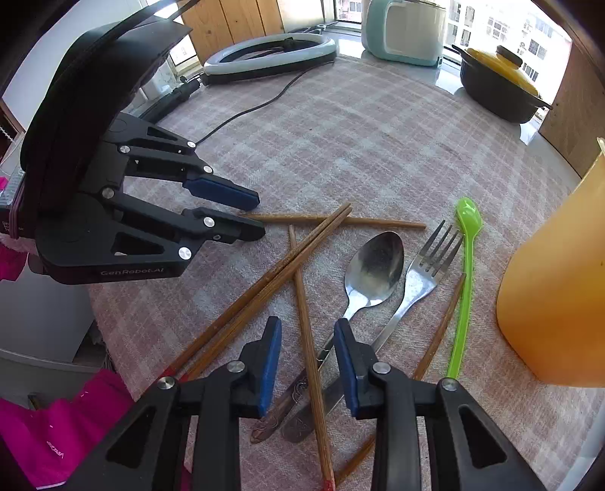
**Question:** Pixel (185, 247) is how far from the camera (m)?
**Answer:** Close to 0.107 m.

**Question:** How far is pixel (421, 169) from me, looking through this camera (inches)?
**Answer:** Around 7.0 in.

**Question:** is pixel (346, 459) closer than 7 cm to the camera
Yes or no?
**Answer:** No

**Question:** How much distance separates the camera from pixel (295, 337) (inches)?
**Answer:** 5.6 in or so.

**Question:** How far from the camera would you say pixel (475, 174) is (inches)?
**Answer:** 6.8 in or so.

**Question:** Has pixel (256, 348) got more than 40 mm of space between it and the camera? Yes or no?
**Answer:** Yes

